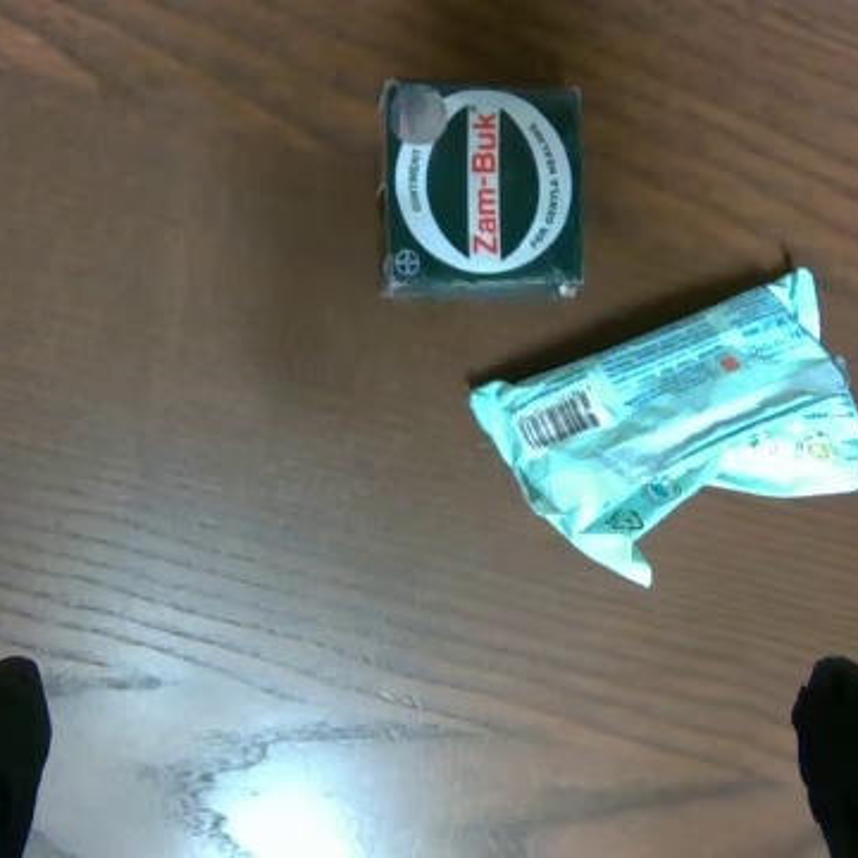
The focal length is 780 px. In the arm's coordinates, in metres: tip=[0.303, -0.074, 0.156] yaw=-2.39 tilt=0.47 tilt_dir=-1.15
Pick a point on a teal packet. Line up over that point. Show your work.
Teal packet: pixel (711, 403)
Where the gripper would land: (334, 526)
Gap right in the image: about 0.114 m
Gap up in the image: about 0.041 m
Image right, in the arm's axes = (cos(yaw), sin(yaw)) = (cos(-2.39), sin(-2.39)) = (-0.731, -0.683)
Image up, in the arm's axes = (-sin(yaw), cos(yaw)) = (0.683, -0.731)
Move = gap right * image right + gap up * image up = 0.114 * (-0.731, -0.683) + 0.041 * (0.683, -0.731) = (-0.055, -0.108) m
Goal = tip + move = (0.303, -0.074) + (-0.055, -0.108) = (0.248, -0.182) m
Length of the move = sqrt((-0.055)^2 + (-0.108)^2) = 0.121 m
Already lined up (within 0.02 m)? 0.121 >= 0.02, so no
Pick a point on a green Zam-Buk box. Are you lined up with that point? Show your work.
Green Zam-Buk box: pixel (485, 141)
Where the gripper would land: (334, 526)
Gap right in the image: about 0.043 m
Gap up in the image: about 0.121 m
Image right, in the arm's axes = (cos(yaw), sin(yaw)) = (cos(-2.39), sin(-2.39)) = (-0.731, -0.683)
Image up, in the arm's axes = (-sin(yaw), cos(yaw)) = (0.683, -0.731)
Move = gap right * image right + gap up * image up = 0.043 * (-0.731, -0.683) + 0.121 * (0.683, -0.731) = (0.051, -0.118) m
Goal = tip + move = (0.303, -0.074) + (0.051, -0.118) = (0.354, -0.192) m
Length of the move = sqrt(0.051^2 + (-0.118)^2) = 0.129 m
Lined up (within 0.02 m)? 0.129 >= 0.02, so no
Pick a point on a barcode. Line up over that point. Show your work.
Barcode: pixel (563, 418)
Where the gripper would land: (334, 526)
Gap right in the image: about 0.070 m
Gap up in the image: about 0.036 m
Image right, in the arm's axes = (cos(yaw), sin(yaw)) = (cos(-2.39), sin(-2.39)) = (-0.731, -0.683)
Image up, in the arm's axes = (-sin(yaw), cos(yaw)) = (0.683, -0.731)
Move = gap right * image right + gap up * image up = 0.070 * (-0.731, -0.683) + 0.036 * (0.683, -0.731) = (-0.027, -0.074) m
Goal = tip + move = (0.303, -0.074) + (-0.027, -0.074) = (0.276, -0.148) m
Length of the move = sqrt((-0.027)^2 + (-0.074)^2) = 0.079 m
Already lined up (within 0.02 m)? 0.079 >= 0.02, so no
